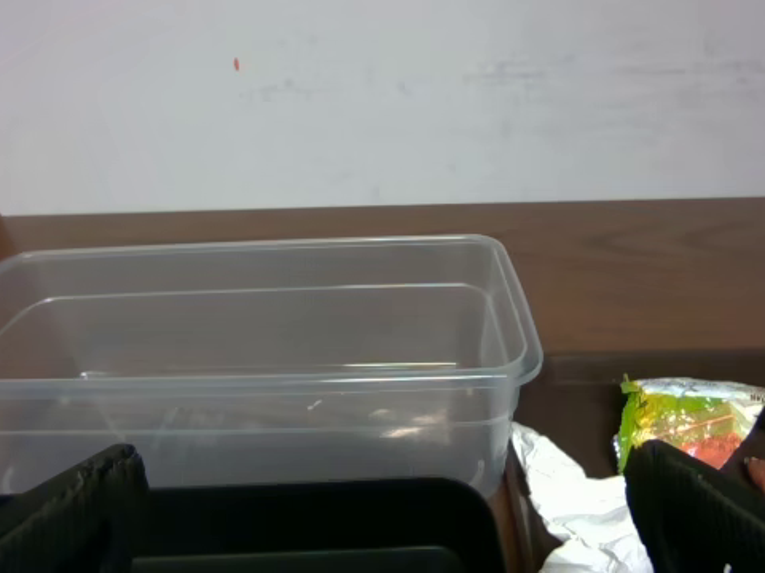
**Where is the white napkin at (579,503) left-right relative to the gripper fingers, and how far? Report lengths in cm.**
9.6 centimeters to the right

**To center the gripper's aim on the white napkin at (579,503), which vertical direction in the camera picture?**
Down

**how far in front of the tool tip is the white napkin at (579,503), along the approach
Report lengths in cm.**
About 10.9 centimeters

